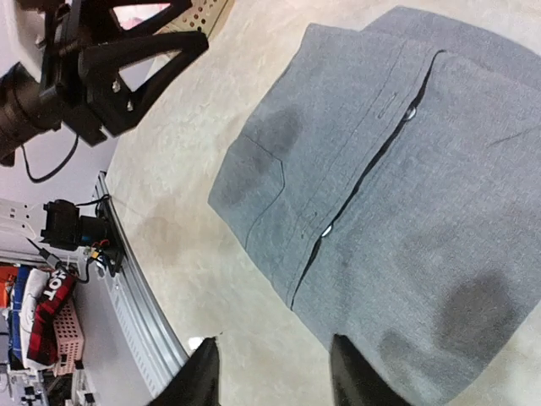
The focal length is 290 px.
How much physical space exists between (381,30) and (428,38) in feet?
0.152

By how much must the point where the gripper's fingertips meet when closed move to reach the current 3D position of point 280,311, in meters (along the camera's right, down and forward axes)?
(0.006, 0.041, 0.141)

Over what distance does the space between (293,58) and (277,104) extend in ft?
0.177

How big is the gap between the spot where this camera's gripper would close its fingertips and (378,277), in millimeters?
84

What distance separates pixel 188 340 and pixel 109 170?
0.479 m

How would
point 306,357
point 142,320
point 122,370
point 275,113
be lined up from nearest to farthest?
point 306,357 < point 275,113 < point 142,320 < point 122,370

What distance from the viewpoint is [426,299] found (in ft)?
0.429

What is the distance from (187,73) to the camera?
1.414 ft

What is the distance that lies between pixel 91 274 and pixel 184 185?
440 millimetres

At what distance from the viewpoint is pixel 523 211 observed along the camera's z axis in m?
0.100

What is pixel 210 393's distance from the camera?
0.077 meters

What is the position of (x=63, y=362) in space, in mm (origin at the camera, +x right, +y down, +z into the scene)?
(-584, 450, 576)

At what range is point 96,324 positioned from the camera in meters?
0.540

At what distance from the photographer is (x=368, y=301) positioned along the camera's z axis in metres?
0.155

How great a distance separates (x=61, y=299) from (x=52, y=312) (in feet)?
0.153

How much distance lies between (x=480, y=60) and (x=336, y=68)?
0.370 feet

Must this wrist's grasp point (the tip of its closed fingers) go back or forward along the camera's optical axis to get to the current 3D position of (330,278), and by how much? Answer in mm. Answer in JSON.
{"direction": "forward", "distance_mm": 77}

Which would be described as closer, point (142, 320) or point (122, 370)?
point (142, 320)

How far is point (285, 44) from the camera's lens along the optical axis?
0.289 metres

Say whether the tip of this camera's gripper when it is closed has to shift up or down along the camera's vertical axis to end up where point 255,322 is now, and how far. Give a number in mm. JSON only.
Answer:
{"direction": "down", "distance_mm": 57}

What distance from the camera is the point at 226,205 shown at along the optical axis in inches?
10.40

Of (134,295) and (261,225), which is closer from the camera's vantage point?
(261,225)

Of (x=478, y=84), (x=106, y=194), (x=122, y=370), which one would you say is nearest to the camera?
(x=478, y=84)

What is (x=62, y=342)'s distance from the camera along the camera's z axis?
1.802 feet

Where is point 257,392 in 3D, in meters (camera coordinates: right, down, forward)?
(-0.014, 0.180, 0.231)

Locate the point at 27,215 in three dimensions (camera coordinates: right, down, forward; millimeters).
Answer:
(-416, 22, 369)

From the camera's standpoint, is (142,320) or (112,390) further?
(112,390)
